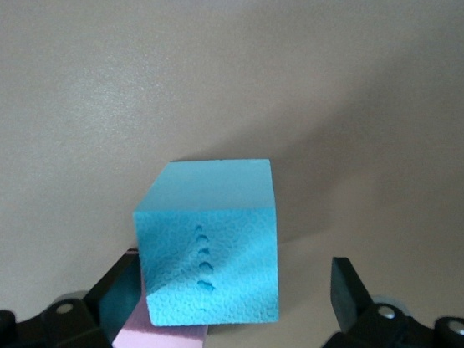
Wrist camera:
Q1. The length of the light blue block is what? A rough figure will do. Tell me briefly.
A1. The length of the light blue block is about 8 cm.

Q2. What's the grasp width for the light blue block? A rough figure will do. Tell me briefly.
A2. In reality, the light blue block is 6 cm wide.

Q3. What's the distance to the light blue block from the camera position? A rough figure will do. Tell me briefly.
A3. The camera is separated from the light blue block by 13 cm.

